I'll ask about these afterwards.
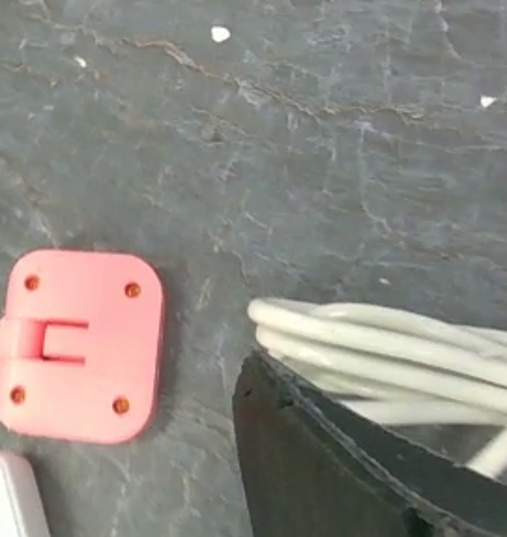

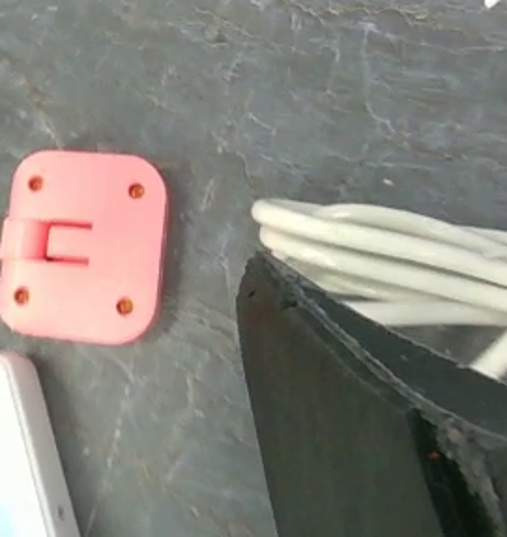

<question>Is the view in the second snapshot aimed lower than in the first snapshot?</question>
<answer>yes</answer>
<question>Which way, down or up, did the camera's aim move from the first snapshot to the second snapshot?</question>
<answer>down</answer>
